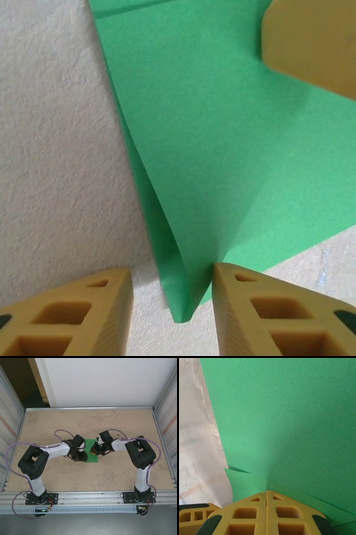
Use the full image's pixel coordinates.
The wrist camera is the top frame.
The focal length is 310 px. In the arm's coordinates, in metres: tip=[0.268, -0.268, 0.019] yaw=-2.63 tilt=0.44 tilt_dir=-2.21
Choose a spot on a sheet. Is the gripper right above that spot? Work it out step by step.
Sheet: pixel (248, 160)
Going straight down, the gripper lands at: (165, 271)
Error right in the image ~ 0.028 m
Error up in the image ~ 0.034 m
Image right, in the arm's axes = (cos(yaw), sin(yaw)) = (cos(-2.63), sin(-2.63)) = (-0.872, -0.490)
Image up, in the arm's axes = (-sin(yaw), cos(yaw)) = (0.490, -0.872)
Move = error right * image right + error up * image up = 0.028 * (-0.872, -0.490) + 0.034 * (0.490, -0.872) = (-0.008, -0.043) m
Goal = tip + move = (0.268, -0.268) + (-0.008, -0.043) = (0.260, -0.311) m
Distance to move = sqrt((-0.008)**2 + (-0.043)**2) = 0.044 m
Lined up (within 0.02 m)? 0.044 >= 0.02, so no
